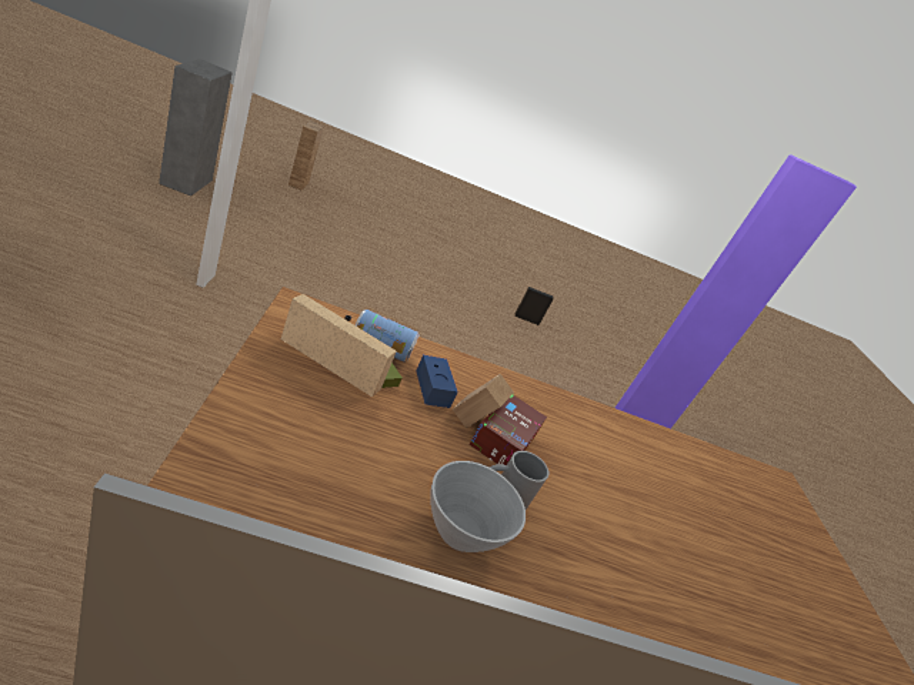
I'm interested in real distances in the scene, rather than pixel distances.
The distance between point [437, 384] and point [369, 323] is 19cm.
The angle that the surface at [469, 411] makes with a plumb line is 0°.
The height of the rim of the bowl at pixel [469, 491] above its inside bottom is 7cm.
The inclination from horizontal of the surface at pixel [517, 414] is 0°.
